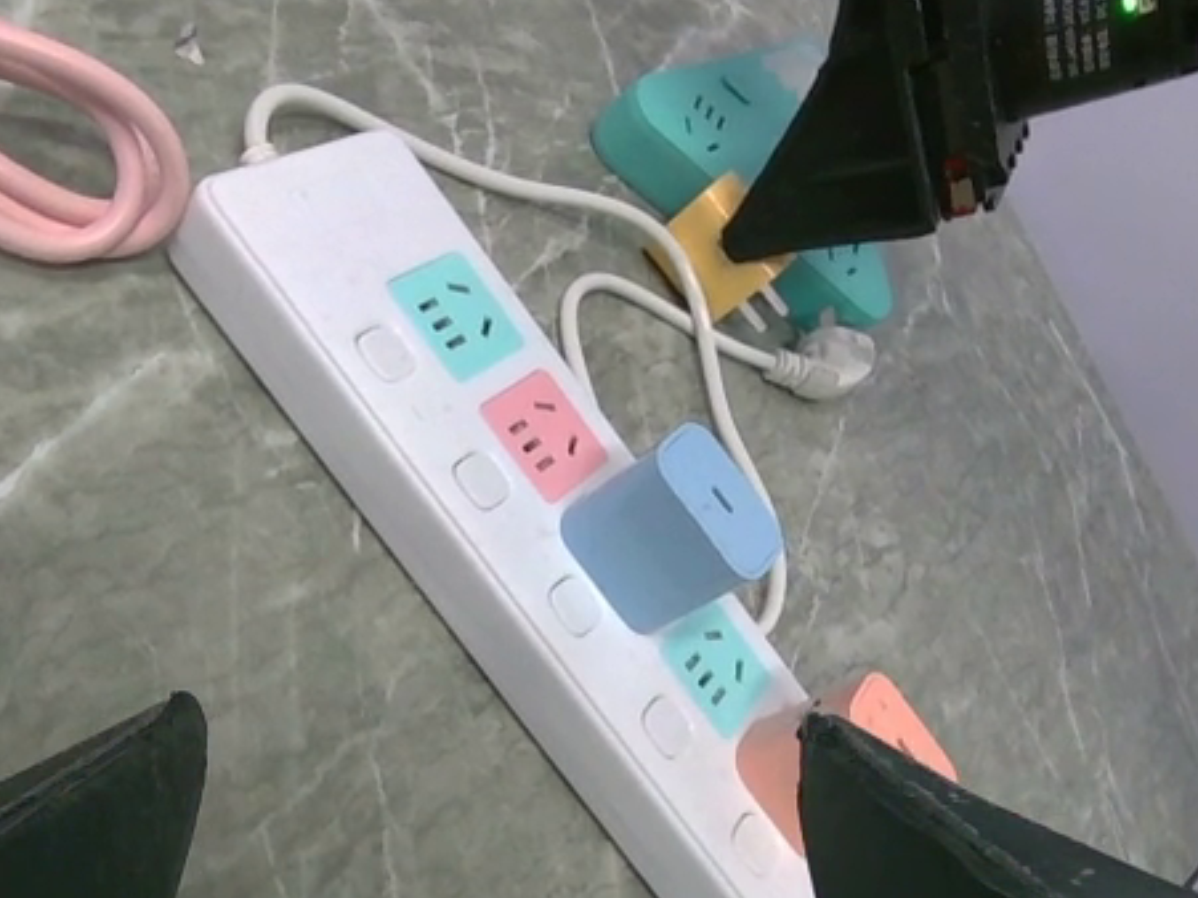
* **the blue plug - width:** 4.9 cm
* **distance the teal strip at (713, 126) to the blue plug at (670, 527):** 23.5 cm
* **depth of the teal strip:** 41.7 cm
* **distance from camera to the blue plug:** 26.4 cm
